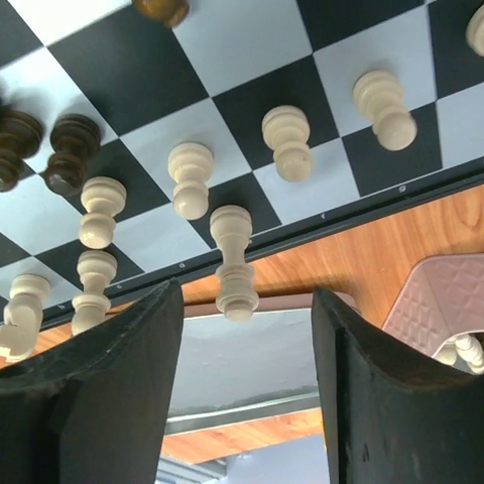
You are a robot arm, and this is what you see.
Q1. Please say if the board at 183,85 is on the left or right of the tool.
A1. Left

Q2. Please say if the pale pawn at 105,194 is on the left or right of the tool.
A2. Left

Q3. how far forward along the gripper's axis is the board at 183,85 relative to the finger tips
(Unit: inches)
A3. 1.8 inches

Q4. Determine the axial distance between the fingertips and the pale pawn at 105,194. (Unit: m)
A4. 0.032 metres

